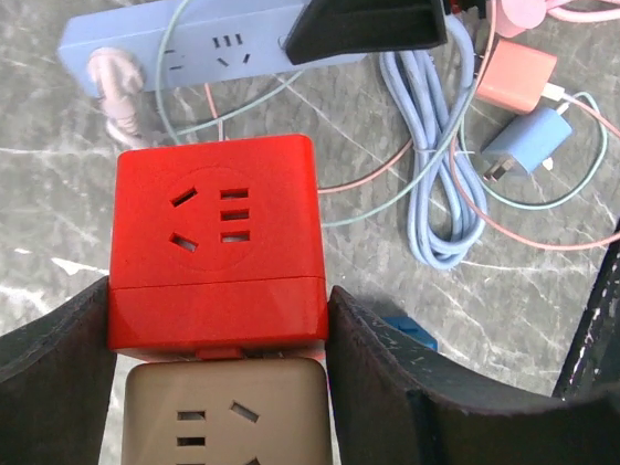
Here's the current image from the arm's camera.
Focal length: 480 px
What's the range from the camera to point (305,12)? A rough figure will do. 236 mm
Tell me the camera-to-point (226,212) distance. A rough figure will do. 131 mm
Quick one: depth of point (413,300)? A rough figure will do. 403 mm
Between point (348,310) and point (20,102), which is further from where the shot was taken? Point (20,102)
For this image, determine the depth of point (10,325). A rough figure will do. 352 mm
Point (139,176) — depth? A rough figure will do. 134 mm
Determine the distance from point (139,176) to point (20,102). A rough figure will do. 270 mm
